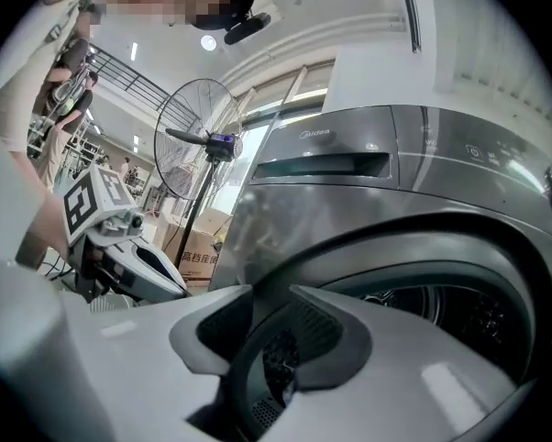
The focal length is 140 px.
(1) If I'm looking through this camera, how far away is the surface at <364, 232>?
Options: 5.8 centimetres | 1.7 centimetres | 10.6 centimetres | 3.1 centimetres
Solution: 10.6 centimetres
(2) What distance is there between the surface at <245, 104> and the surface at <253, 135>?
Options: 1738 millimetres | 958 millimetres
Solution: 1738 millimetres
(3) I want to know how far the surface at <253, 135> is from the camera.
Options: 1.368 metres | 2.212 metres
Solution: 2.212 metres
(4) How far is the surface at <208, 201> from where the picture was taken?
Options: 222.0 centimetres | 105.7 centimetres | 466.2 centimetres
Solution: 222.0 centimetres
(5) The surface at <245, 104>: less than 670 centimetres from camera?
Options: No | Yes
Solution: Yes
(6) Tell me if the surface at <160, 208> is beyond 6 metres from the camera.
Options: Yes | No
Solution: No
